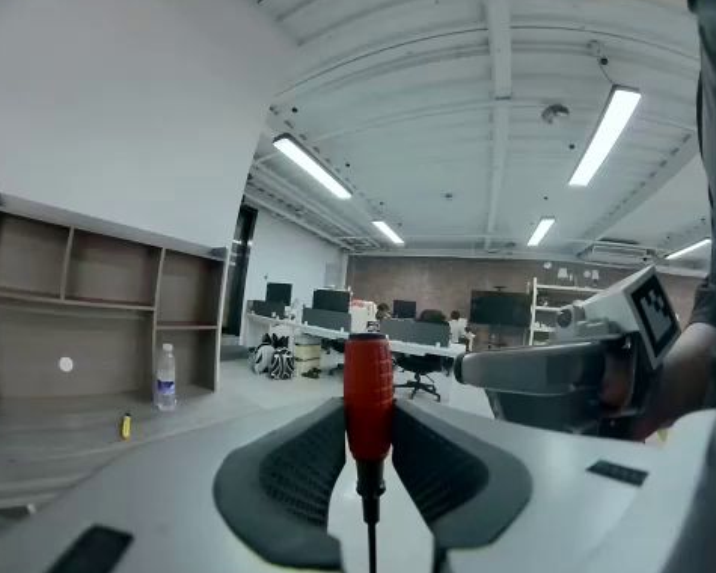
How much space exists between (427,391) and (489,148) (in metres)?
2.991

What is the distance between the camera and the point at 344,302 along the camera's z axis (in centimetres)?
301.9

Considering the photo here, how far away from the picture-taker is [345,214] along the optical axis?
4273 millimetres

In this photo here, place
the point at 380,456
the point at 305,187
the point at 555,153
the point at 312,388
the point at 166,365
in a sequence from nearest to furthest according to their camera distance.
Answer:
1. the point at 380,456
2. the point at 166,365
3. the point at 555,153
4. the point at 312,388
5. the point at 305,187

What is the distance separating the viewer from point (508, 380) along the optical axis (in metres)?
0.125

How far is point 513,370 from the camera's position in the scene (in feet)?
0.411

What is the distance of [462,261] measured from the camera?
470.6 centimetres

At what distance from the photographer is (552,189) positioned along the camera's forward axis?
2258mm

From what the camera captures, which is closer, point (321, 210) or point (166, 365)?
point (166, 365)

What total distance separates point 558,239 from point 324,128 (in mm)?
4686

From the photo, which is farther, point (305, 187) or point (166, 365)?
point (305, 187)

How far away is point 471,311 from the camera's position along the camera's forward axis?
4.431 metres

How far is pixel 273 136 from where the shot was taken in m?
1.941

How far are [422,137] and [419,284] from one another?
11.246 ft

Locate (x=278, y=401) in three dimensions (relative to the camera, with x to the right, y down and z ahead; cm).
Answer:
(-88.4, 125.7, 225.3)

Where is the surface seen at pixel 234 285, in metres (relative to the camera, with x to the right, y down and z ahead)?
(-2.165, -0.022, 3.722)

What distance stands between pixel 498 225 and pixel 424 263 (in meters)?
1.820

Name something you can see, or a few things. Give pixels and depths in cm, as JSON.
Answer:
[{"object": "screwdriver", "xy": [368, 425], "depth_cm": 9.3}]
